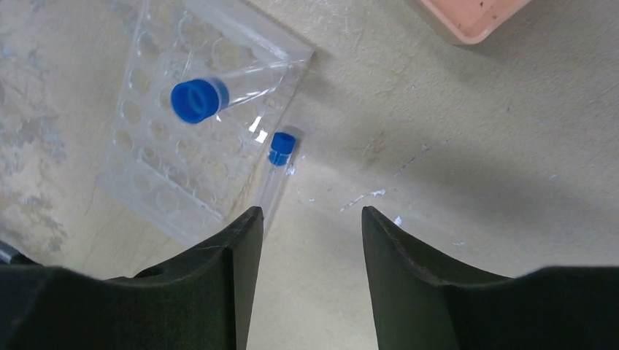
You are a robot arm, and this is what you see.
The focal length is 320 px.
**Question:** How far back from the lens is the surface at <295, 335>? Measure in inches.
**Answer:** 9.8 in

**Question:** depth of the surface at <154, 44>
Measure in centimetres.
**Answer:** 18.7 cm

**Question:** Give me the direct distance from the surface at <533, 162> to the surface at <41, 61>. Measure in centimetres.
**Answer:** 30.9 cm

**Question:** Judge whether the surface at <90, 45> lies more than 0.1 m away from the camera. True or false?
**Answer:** true

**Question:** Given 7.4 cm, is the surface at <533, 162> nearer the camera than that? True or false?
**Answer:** false

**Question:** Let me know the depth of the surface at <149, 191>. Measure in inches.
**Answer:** 9.1 in

